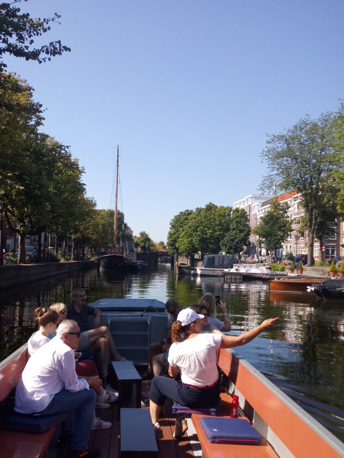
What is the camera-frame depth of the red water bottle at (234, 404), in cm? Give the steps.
Edges: (235, 394), (234, 418)
Physical size across the view ≈ 22.4 cm
Size in the image = √((235 − 234)² + (418 − 394)²) = 24 px
Focal length ≈ 500 px
Depth = focal length × physical size / size in the image = 500 × 22.4 / 24 = 466.7 cm
